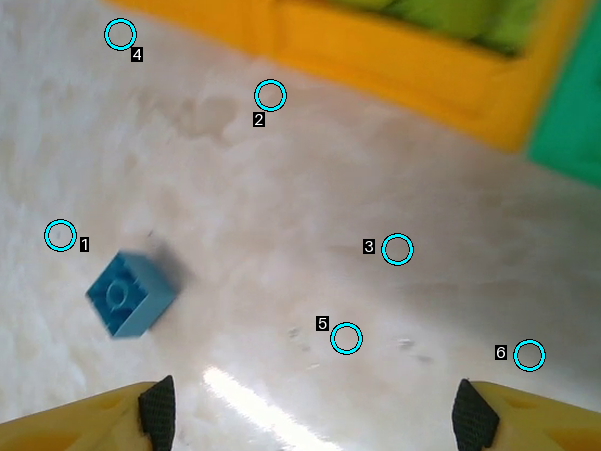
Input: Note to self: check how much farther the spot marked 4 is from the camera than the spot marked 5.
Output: 10 cm
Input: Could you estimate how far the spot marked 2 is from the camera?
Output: 22 cm
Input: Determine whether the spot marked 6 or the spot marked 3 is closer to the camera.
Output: the spot marked 6
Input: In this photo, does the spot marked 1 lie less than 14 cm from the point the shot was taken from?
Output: nope
